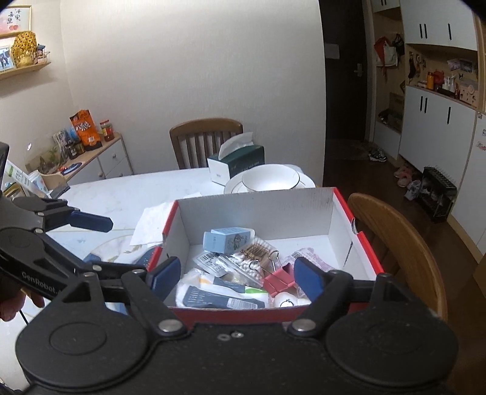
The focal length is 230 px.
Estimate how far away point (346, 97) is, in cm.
244.3
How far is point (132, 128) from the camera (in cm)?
128.0
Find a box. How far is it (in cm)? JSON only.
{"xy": [245, 158], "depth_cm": 60.3}
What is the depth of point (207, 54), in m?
1.028
